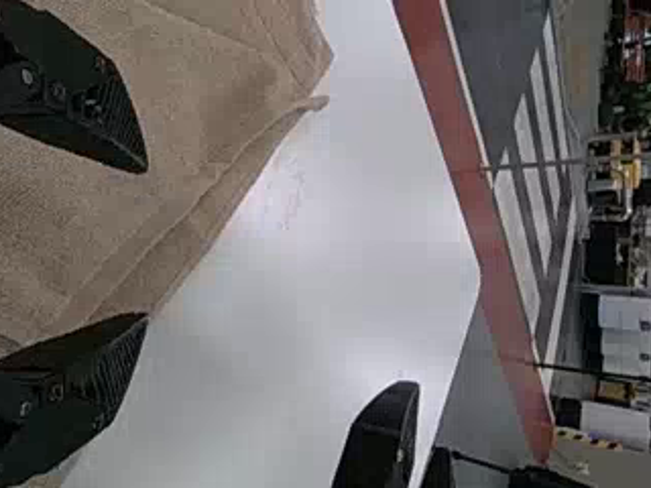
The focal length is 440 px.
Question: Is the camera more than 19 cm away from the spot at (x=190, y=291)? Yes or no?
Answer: yes

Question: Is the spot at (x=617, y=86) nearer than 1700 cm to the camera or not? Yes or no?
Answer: yes

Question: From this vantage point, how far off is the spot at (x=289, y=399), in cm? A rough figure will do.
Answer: Estimated at 42 cm.

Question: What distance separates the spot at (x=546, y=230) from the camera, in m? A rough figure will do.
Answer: The spot at (x=546, y=230) sits about 5.47 m away.

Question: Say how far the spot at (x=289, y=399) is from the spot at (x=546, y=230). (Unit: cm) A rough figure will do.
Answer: Looks like 574 cm.

